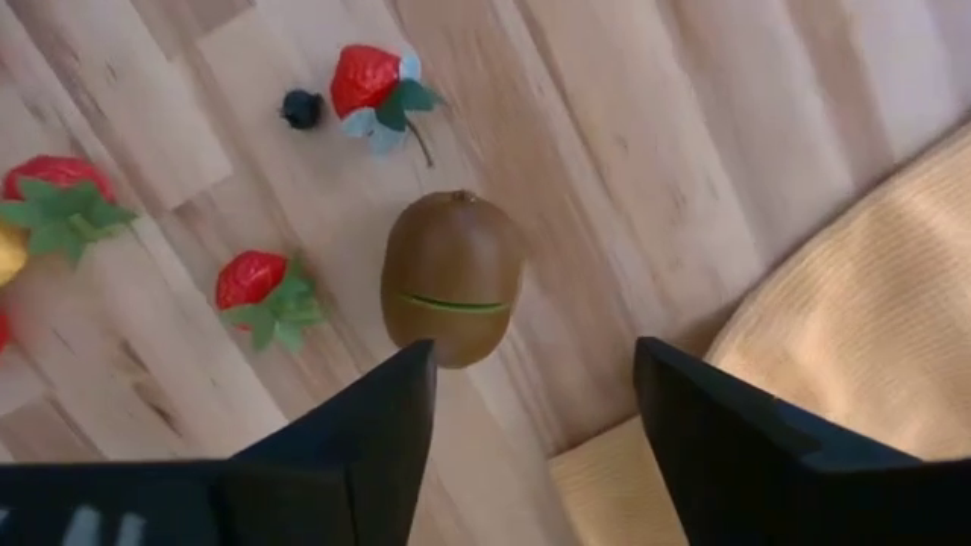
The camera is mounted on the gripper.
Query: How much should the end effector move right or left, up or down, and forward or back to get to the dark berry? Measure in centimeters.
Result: Left by 8.5 centimetres, up by 5.0 centimetres, forward by 10.3 centimetres
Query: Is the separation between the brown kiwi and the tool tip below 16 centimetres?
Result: Yep
